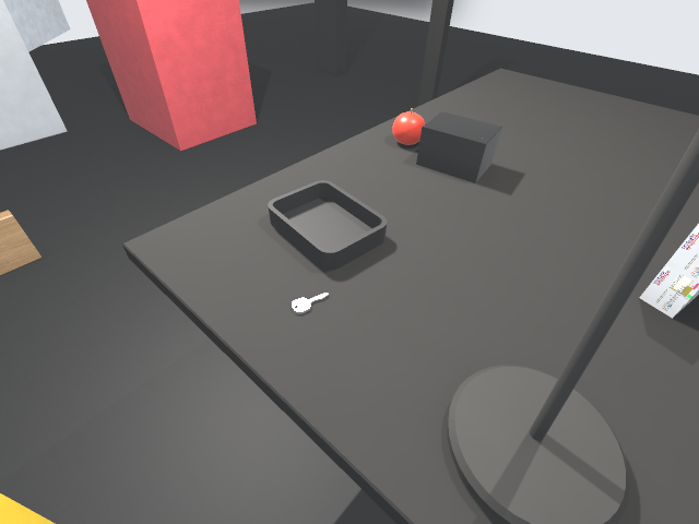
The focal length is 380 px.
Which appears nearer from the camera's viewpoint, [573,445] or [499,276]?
[573,445]

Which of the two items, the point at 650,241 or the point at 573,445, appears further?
the point at 573,445

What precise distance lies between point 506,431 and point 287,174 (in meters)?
0.518

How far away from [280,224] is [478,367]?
316 millimetres

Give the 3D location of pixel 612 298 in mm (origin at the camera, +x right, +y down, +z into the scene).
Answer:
(170, 24, 248)

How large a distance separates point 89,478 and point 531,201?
1.138 m

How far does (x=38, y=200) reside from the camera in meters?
1.745

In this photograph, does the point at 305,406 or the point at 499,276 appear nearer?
the point at 305,406

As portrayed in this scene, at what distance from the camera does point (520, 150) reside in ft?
2.510

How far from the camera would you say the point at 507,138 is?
805 mm

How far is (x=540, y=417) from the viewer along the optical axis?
1.035ft

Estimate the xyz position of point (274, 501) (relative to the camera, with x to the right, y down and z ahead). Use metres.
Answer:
(-0.172, 0.552, 0.884)

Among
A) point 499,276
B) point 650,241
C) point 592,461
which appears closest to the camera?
point 650,241

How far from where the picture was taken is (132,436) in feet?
3.229

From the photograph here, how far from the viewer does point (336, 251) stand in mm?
479

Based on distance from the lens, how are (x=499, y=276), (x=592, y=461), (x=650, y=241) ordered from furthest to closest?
(x=499, y=276)
(x=592, y=461)
(x=650, y=241)

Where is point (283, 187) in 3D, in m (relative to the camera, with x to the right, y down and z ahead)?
(-0.111, -0.125, 0.642)

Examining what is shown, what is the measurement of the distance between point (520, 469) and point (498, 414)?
0.151ft

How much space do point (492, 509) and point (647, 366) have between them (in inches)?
9.65

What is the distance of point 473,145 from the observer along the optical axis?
2.065ft

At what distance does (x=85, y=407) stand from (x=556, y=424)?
45.81 inches

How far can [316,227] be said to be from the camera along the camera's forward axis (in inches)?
21.97

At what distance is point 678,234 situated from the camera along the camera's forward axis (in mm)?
573
